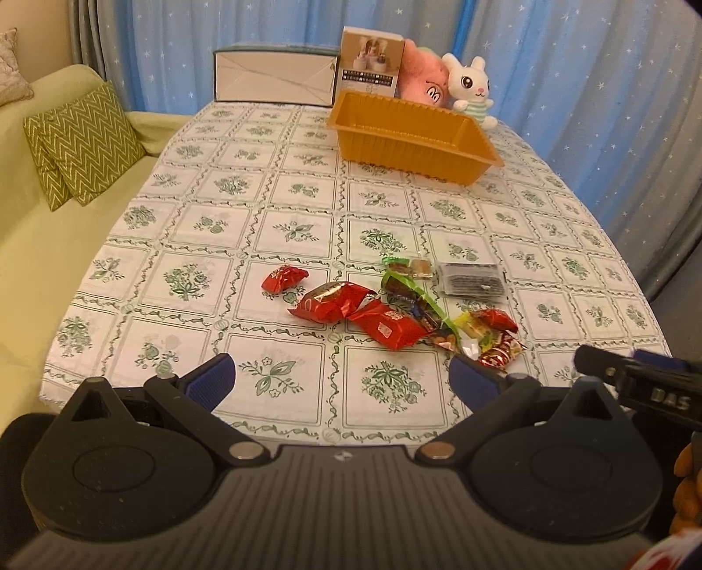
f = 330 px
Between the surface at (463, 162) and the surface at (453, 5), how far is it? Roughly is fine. ~0.59 meters
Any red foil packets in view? yes
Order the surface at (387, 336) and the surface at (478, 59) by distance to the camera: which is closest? the surface at (387, 336)
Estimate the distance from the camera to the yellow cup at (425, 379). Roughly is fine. I can't spot any yellow cup.
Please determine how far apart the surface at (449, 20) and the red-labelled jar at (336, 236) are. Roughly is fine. The camera can't see the red-labelled jar from here.
